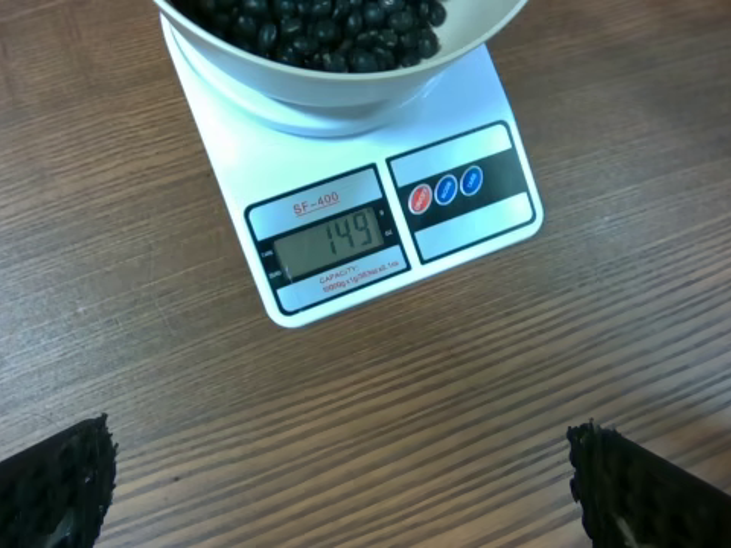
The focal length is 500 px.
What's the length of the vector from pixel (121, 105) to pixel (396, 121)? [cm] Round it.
14 cm

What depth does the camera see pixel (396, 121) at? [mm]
243 mm

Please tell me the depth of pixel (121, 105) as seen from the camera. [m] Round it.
0.25 m

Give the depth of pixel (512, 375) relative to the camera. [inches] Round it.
11 in

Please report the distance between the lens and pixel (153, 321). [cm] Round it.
24 cm

